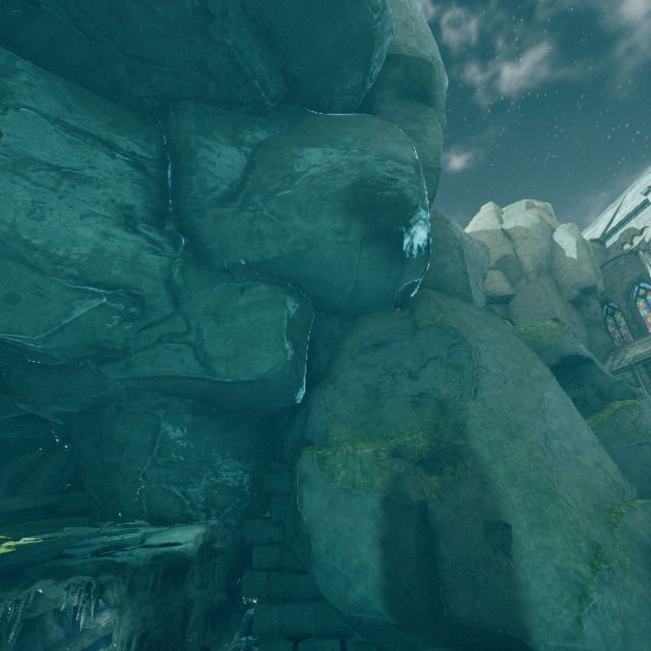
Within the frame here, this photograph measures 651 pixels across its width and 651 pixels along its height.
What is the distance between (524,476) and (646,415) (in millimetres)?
4230

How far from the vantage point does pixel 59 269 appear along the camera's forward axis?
448 centimetres

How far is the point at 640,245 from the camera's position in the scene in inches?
864

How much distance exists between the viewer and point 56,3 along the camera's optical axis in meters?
4.18

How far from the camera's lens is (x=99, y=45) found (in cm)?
461

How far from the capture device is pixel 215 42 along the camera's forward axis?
4.89m

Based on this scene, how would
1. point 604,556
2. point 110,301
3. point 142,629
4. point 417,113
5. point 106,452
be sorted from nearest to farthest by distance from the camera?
point 604,556 < point 110,301 < point 106,452 < point 417,113 < point 142,629

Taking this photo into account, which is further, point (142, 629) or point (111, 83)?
point (142, 629)

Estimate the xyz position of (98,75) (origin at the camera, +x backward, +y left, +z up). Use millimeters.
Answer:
(-4941, 3451, 3791)

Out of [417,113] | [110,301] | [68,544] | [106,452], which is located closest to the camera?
[110,301]

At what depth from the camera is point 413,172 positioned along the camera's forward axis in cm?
520

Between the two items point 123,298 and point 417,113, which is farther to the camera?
point 417,113

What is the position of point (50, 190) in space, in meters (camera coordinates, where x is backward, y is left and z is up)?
(-4.61, 3.90, 1.91)

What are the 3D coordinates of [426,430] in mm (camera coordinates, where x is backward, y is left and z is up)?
(-4824, -1500, -1560)

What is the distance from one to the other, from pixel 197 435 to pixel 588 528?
572cm

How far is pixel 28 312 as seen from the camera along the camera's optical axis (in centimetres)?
430

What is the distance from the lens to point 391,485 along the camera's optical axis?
3949 millimetres

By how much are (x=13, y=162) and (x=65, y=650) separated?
3042cm

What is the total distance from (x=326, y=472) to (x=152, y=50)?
6.53 m

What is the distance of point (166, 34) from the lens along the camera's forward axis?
4652 millimetres

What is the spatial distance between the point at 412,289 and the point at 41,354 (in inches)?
245

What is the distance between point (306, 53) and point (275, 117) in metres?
1.13

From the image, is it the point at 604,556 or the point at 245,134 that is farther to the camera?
the point at 245,134
